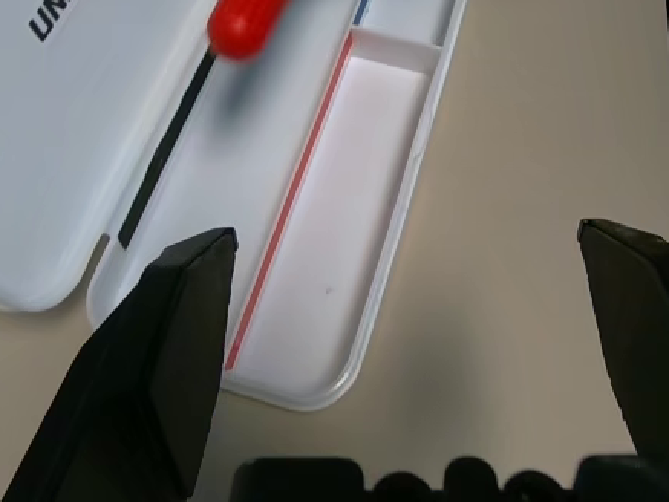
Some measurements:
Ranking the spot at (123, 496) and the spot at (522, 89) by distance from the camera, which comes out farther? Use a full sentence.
As for the spot at (123, 496) and the spot at (522, 89), the farther away is the spot at (522, 89).
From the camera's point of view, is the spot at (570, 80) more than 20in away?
no
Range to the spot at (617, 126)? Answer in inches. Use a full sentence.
The estimated depth of the spot at (617, 126) from the camera is 9.0in.
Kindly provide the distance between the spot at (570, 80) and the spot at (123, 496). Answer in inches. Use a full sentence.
The spot at (123, 496) lies at a distance from the spot at (570, 80) of about 8.8in.
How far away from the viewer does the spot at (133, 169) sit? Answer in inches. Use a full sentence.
Seen from the camera, the spot at (133, 169) lies at a depth of 7.9in.
